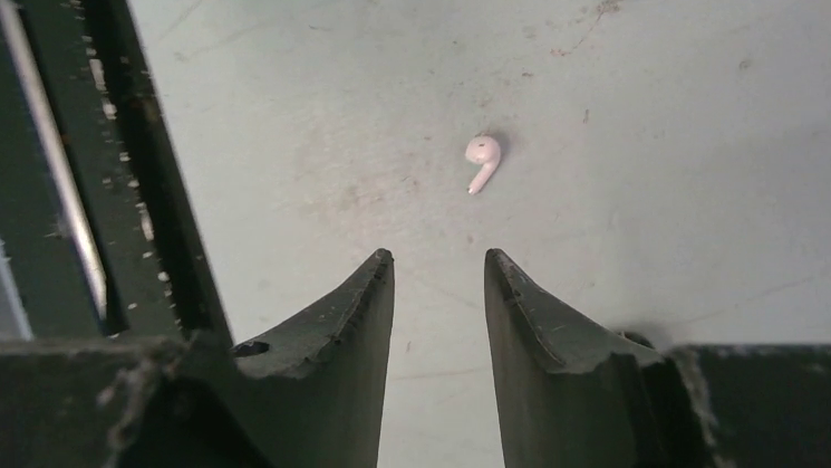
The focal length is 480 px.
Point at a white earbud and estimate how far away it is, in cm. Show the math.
Position in the image: (482, 152)
Edges: (482, 136), (482, 187)
Apparent span = 187 - 136 = 51 px
Real span: about 2.7 cm
Depth = focal length * real span / apparent span = 480 * 2.7 / 51 = 25.4 cm
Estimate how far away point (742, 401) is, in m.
0.031
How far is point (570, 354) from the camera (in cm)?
7.0
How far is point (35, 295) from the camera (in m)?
0.331
